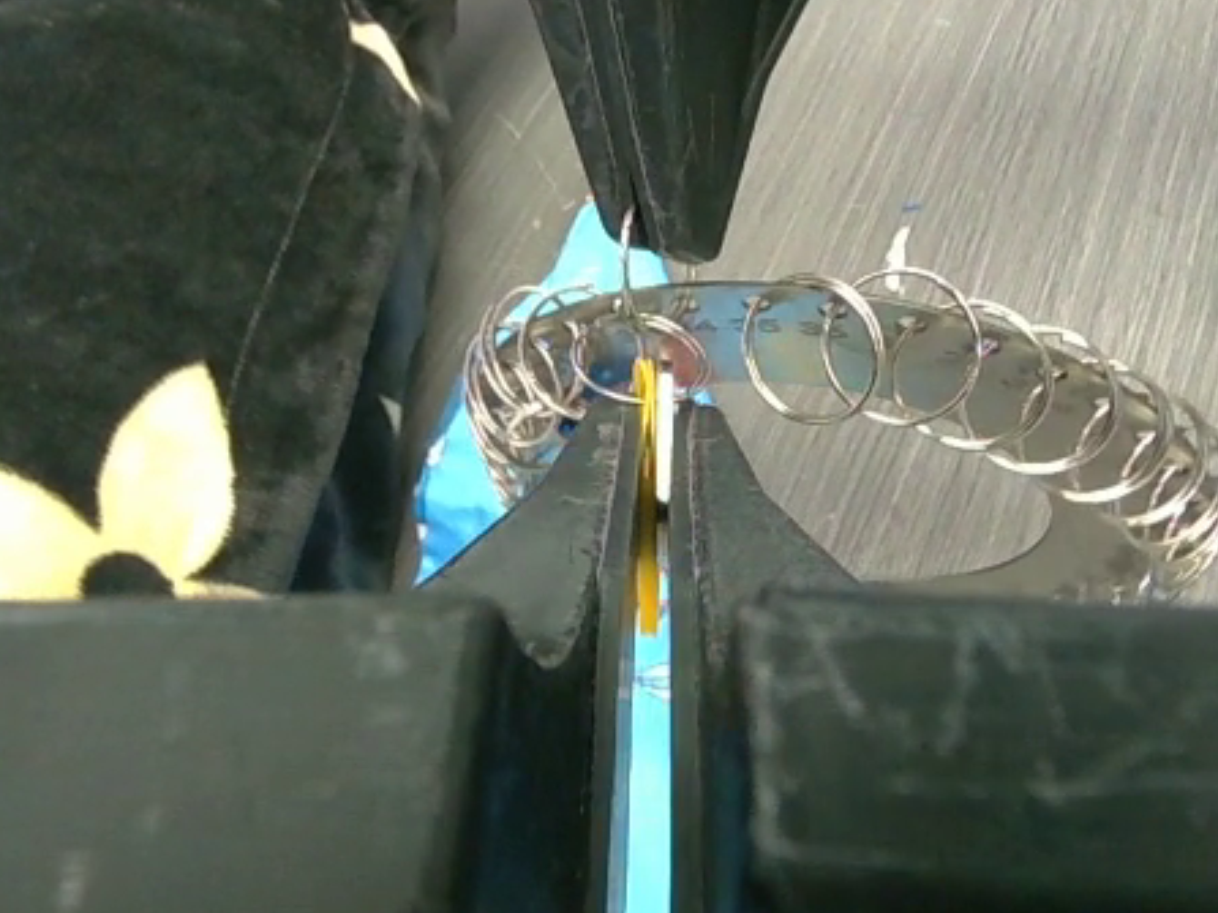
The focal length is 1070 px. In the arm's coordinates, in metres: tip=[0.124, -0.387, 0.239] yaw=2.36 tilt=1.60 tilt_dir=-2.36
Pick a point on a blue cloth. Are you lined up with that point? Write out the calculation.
Blue cloth: at (459, 500)
Going straight down, the gripper lands at: (910, 836)
Gap right in the image ≈ -0.139 m
Gap up in the image ≈ 0.114 m
Image right, in the arm's axes = (cos(yaw), sin(yaw)) = (cos(2.36), sin(2.36)) = (-0.710, 0.704)
Image up, in the arm's axes = (-sin(yaw), cos(yaw)) = (-0.704, -0.710)
Move = gap right * image right + gap up * image up = -0.139 * (-0.710, 0.704) + 0.114 * (-0.704, -0.710) = (0.018, -0.179) m
New position = tip + move = (0.124, -0.387) + (0.018, -0.179) = (0.142, -0.566) m
Length of the move = sqrt(0.018^2 + (-0.179)^2) = 0.180 m
Lined up (within 0.02 m)? 0.180 >= 0.02, so no
